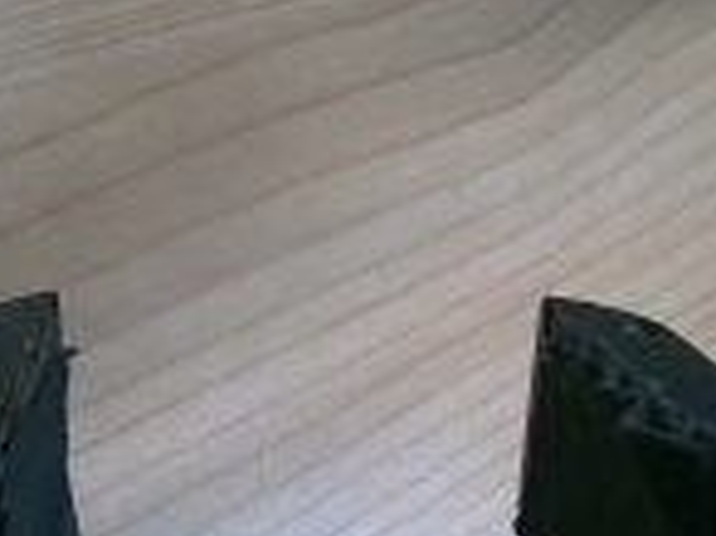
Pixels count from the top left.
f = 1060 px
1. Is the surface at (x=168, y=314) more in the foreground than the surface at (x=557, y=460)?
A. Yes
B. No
B. No
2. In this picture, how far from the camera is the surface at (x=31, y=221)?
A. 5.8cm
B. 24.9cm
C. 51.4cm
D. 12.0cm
D. 12.0cm
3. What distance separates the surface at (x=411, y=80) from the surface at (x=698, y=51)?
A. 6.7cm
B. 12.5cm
A. 6.7cm
